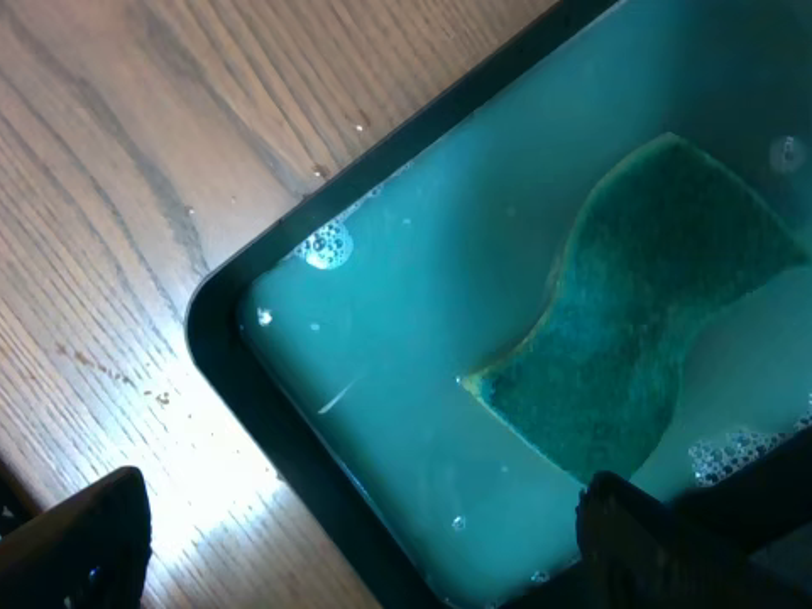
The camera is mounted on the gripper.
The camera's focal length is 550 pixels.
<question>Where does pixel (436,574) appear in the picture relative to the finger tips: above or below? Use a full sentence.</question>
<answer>In the picture, pixel (436,574) is below the finger tips.</answer>
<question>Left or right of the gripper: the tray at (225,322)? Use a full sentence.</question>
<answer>To reach the tray, the hand has to go left.</answer>
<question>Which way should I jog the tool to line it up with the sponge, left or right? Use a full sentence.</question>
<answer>To line up with the sponge, the gripper must shift right.</answer>
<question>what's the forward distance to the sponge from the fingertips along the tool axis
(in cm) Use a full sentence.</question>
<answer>The sponge lies ahead of the gripper tips, along the gripper axis, by 10.0cm.</answer>
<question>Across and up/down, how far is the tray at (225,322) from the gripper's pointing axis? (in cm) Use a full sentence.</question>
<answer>The in-plane displacement from the gripper axis to the tray at (225,322) amounts to 5.4cm to the left and 3.0cm down.</answer>
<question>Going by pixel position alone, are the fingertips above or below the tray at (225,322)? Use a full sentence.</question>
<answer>In the photo, the fingertips are below the tray at (225,322).</answer>
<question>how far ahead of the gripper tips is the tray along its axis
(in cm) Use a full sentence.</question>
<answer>In the gripper's forward direction, the gap from the tips to the tray measures 12.2cm.</answer>
